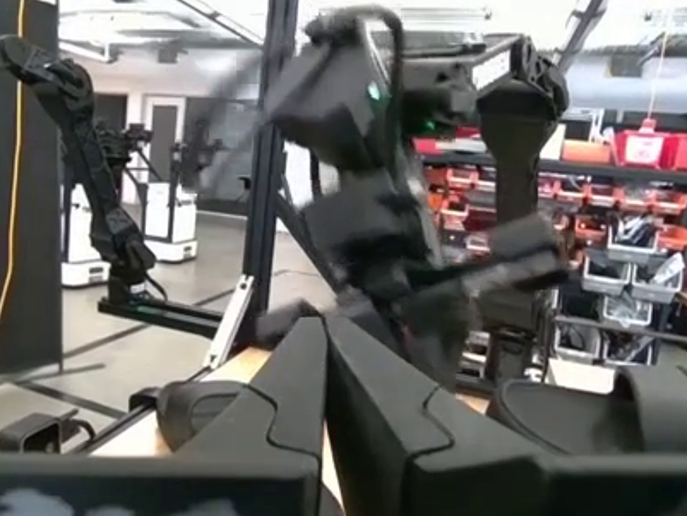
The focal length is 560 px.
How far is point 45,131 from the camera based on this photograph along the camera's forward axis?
2073mm

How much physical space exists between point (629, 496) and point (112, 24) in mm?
5106

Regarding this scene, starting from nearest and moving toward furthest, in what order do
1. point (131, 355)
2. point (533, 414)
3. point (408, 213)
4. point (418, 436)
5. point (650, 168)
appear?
point (418, 436)
point (533, 414)
point (408, 213)
point (650, 168)
point (131, 355)

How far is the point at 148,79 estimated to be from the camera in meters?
4.45

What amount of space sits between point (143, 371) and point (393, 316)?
240.2cm

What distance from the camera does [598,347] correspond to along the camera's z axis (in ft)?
6.62

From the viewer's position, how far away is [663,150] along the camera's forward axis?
1.99 m

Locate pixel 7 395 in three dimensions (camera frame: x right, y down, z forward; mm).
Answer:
(-1325, 544, 2021)

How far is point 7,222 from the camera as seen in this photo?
2.01 m

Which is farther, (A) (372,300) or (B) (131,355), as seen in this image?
(B) (131,355)

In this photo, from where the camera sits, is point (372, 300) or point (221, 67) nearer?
point (372, 300)

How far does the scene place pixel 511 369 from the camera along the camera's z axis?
754mm

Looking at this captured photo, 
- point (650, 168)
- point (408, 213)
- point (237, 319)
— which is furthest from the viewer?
point (650, 168)

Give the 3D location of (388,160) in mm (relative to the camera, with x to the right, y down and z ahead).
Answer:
(25, -58, 335)

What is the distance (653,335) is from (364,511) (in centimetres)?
215.1

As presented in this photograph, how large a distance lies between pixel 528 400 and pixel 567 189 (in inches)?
77.55

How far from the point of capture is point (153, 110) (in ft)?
14.68

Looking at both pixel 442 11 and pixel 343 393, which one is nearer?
pixel 343 393

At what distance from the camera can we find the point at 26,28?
1863 mm

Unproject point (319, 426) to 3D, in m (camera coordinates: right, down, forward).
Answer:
(-0.003, 0.019, 0.064)

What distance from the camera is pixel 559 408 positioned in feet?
0.91

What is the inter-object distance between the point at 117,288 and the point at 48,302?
162.9cm

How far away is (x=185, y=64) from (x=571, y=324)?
3687 mm
